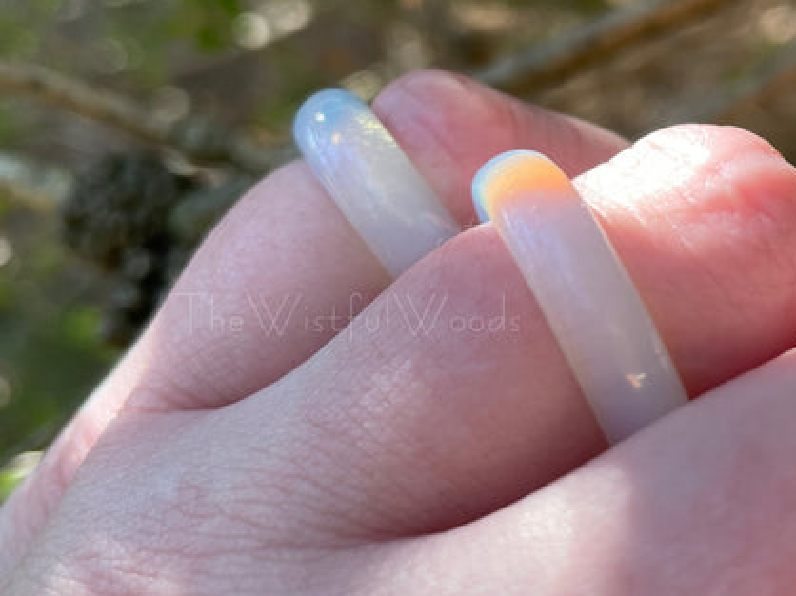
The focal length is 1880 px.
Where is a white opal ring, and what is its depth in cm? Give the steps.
Pixel: (579, 292)
Opposite edges: (503, 155), (652, 417)
Apparent size = √((652 − 503)² + (417 − 155)²) = 301 px
Physical size ≈ 1.9 cm
Depth = focal length × physical size / apparent size = 1880 × 1.9 / 301 = 11.9 cm
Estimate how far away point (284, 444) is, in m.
0.12
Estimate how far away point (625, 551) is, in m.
0.11
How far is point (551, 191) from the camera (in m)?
0.12
